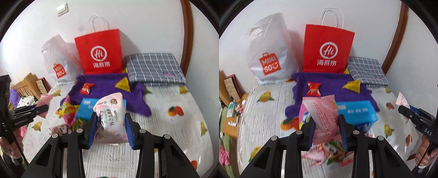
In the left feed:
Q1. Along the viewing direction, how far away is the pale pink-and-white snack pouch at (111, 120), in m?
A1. 0.102 meters

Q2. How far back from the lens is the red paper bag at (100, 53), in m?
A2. 0.391 meters

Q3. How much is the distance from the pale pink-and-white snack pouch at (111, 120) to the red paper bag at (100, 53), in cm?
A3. 37.6 centimeters

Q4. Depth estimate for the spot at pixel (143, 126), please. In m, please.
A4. 0.245 meters

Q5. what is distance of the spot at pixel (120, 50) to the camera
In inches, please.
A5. 14.9 inches

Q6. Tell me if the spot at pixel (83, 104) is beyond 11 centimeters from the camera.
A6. Yes

